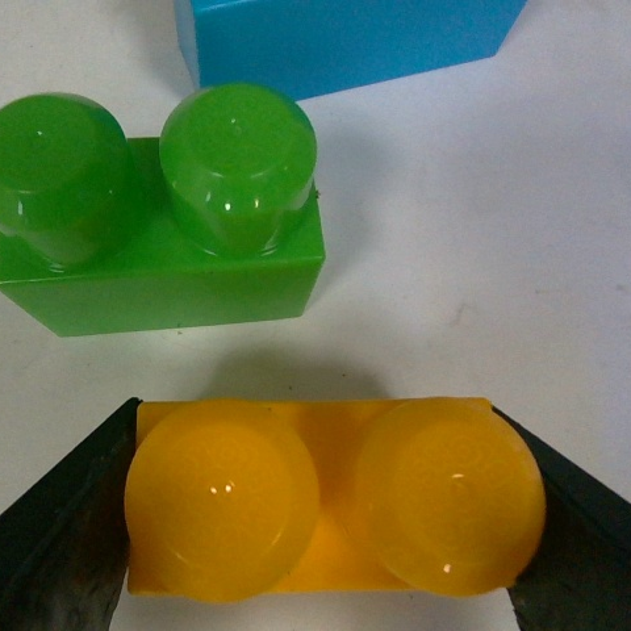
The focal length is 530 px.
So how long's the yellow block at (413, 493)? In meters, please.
Approx. 0.057 meters.
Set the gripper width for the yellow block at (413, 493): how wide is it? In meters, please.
Approx. 0.029 meters.
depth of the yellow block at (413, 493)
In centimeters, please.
Approx. 7.0 centimeters.
